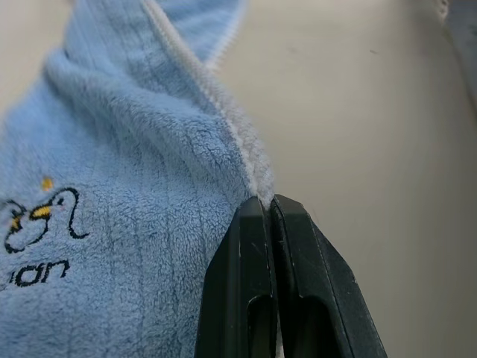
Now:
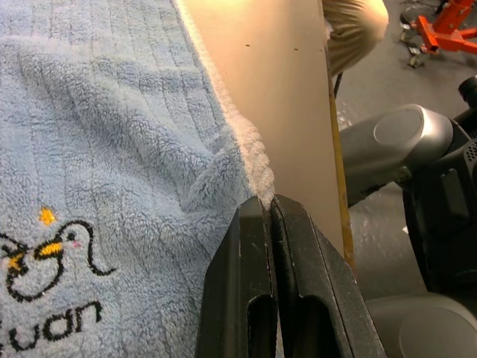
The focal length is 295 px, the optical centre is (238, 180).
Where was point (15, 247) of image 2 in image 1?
moved
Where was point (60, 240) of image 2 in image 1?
moved
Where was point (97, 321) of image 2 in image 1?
moved
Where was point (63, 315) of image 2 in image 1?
moved
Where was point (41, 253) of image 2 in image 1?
moved
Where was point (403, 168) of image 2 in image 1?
out of view
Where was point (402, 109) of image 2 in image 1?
out of view
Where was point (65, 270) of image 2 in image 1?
moved
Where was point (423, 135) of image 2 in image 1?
out of view
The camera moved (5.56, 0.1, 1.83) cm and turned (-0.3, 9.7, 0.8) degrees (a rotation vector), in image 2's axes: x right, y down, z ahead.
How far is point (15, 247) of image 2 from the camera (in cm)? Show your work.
In image 1: it moved, so can't triangulate
Depth by eye ~ 9.9 cm
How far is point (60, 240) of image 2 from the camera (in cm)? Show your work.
In image 1: it moved, so can't triangulate
Depth by eye ~ 10.3 cm
